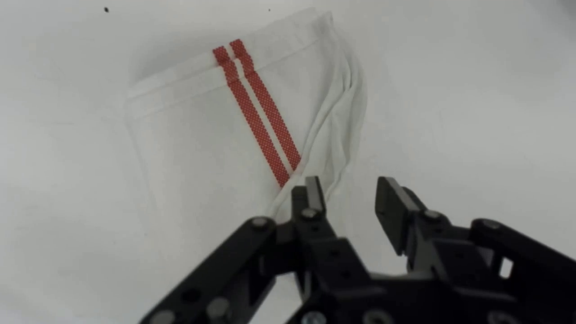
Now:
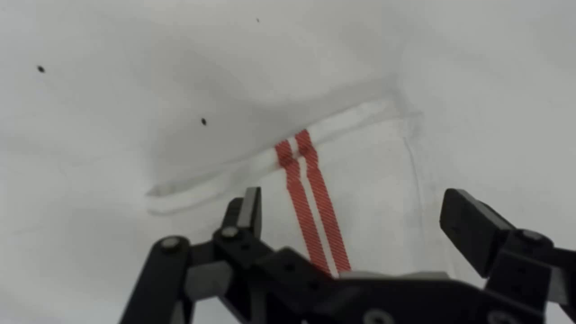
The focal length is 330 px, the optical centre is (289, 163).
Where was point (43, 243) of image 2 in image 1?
[76, 138]
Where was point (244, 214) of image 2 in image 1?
on the gripper
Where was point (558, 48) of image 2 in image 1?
[520, 84]
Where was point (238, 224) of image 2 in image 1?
on the gripper
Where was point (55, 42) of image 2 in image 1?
out of view
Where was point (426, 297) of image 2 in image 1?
on the gripper
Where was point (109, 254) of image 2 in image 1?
[121, 160]
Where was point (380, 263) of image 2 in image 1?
[340, 233]
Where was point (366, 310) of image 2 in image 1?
on the gripper
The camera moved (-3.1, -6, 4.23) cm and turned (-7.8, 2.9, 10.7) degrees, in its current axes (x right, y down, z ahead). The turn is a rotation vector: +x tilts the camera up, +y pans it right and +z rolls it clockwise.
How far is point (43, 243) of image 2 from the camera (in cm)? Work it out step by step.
In image 1: (76, 138)
Lens distortion: small
Corrected for the turn = (76, 138) rotated by (7.8, -2.9, -10.7) degrees = (44, 135)
Shift in y = 135 - 243 = -108 px
Pixels from centre = 135 - 163 = -28 px
Depth = (focal length * move down - pixels from centre * move ahead) / shift = (330 * (-6) - (-28) * 4.23) / (-108) = (-1980 - (-118.44)) / (-108) = -1861.56 / (-108) = 17.2 cm
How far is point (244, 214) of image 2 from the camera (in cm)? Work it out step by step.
In image 1: it moves with the camera, so can't triangulate
Estimated depth ≈ 13.1 cm
